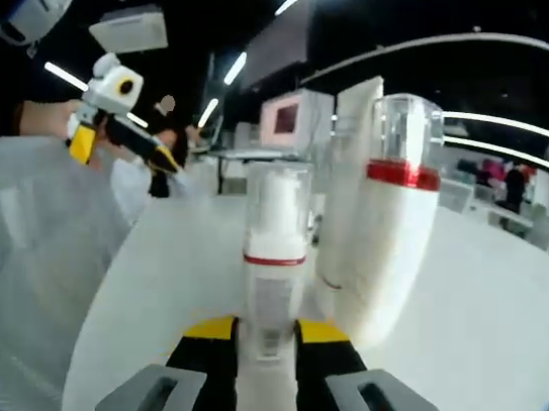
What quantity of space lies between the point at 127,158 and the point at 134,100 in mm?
91

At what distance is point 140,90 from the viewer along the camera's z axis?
0.229m

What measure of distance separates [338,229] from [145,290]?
0.594 ft

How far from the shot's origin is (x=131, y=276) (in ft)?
0.598

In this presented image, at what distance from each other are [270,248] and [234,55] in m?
3.877

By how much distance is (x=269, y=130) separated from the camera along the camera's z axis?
891mm

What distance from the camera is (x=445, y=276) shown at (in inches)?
8.58

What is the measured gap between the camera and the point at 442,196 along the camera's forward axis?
1.317 m

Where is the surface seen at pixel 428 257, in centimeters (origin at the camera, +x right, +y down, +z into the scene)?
(25.4, 8.0, 28.0)

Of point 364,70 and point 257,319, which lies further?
point 364,70

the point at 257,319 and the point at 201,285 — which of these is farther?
the point at 201,285

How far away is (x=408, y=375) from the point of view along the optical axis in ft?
0.293

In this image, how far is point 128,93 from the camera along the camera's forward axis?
212 mm

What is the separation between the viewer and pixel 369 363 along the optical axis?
0.107 meters

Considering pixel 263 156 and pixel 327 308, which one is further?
pixel 263 156

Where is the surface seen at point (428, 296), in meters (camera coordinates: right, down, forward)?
(0.173, 0.097, 0.178)

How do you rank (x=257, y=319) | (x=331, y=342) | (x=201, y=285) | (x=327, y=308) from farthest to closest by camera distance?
1. (x=201, y=285)
2. (x=327, y=308)
3. (x=257, y=319)
4. (x=331, y=342)

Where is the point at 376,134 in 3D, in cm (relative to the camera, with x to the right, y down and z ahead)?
(6.5, -4.6, 12.0)

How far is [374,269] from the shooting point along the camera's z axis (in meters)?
0.106

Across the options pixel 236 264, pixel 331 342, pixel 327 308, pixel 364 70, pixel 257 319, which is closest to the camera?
pixel 331 342

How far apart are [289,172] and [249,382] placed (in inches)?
4.70

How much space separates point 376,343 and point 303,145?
698mm

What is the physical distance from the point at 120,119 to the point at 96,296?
23.7 centimetres
